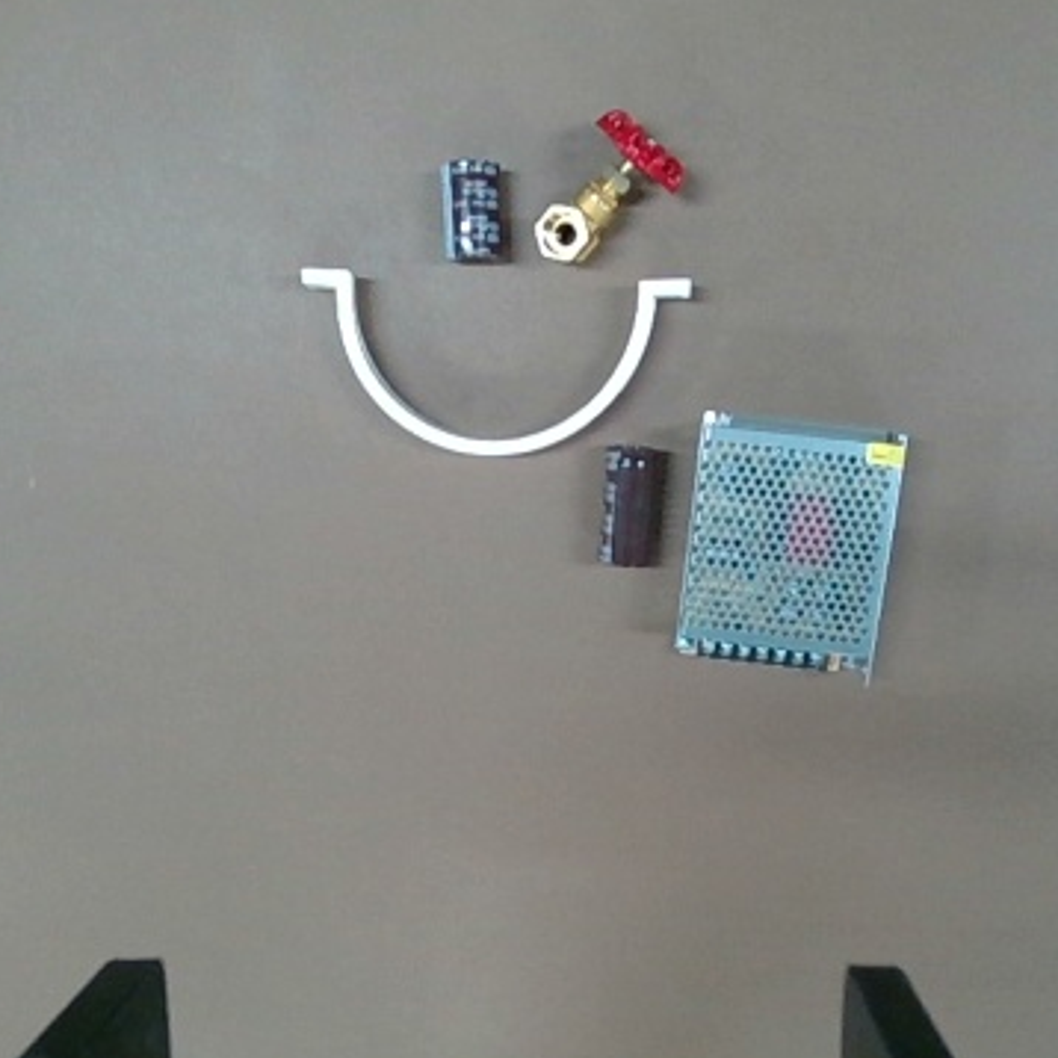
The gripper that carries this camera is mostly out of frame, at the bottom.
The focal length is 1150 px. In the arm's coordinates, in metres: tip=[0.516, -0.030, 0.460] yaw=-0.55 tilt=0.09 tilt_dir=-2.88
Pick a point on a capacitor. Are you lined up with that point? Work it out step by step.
Capacitor: at (636, 471)
Going straight down, the gripper lands at: (609, 580)
Offset right in the picture ≈ 0.016 m
Offset up in the picture ≈ 0.059 m
Picture right, in the arm's axes = (cos(yaw), sin(yaw)) = (cos(-0.55), sin(-0.55)) = (0.853, -0.523)
Picture up, in the arm's axes = (-sin(yaw), cos(yaw)) = (0.523, 0.853)
Move = offset right × picture right + offset up × picture up = 0.016 × (0.853, -0.523) + 0.059 × (0.523, 0.853) = (0.045, 0.042) m
New position = tip + move = (0.516, -0.030) + (0.045, 0.042) = (0.561, 0.012) m
Length of the move = √(0.045² + 0.042²) = 0.062 m
Lined up (within 0.02 m)? 0.062 ≥ 0.02, so no
